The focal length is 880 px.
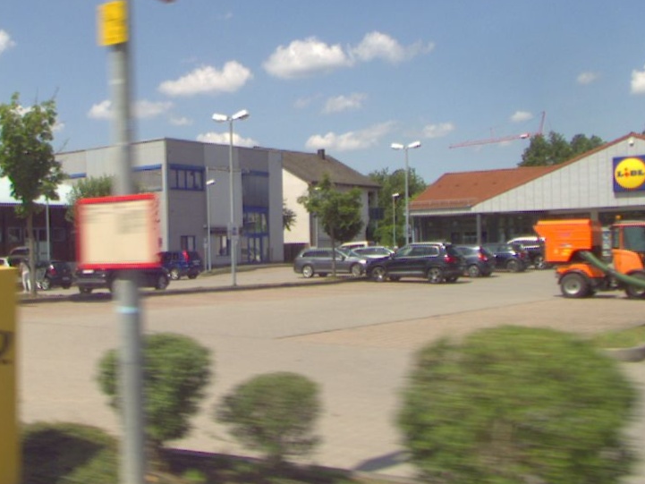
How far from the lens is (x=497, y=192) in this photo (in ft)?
202

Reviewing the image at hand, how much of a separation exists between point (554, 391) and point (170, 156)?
5931 centimetres

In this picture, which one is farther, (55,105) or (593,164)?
(593,164)

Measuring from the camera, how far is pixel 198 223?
6406cm

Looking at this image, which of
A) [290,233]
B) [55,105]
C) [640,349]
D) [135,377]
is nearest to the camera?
[135,377]

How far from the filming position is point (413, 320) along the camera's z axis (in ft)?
62.8

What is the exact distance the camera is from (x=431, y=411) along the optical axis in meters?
3.95

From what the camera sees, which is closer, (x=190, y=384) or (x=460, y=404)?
(x=460, y=404)

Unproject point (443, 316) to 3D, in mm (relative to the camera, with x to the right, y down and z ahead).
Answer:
(2647, 1630, 20689)

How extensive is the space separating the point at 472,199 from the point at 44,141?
40.6 m

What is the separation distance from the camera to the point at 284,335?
618 inches

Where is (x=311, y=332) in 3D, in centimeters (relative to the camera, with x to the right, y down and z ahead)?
(-23, 158, 1621)

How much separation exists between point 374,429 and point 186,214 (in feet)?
186

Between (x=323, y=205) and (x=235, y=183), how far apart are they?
99.7 feet

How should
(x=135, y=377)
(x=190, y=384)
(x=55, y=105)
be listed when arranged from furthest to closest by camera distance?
(x=55, y=105)
(x=190, y=384)
(x=135, y=377)

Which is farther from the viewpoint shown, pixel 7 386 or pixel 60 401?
pixel 60 401

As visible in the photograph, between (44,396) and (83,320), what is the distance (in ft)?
32.8

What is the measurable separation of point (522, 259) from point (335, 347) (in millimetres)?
33973

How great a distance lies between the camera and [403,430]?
7374 mm

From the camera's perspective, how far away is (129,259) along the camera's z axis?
4241 millimetres

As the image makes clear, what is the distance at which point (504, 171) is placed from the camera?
6604 cm

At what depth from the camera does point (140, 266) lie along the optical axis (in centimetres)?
424

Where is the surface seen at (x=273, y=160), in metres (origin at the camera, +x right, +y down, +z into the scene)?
(-4.22, -6.41, 72.77)
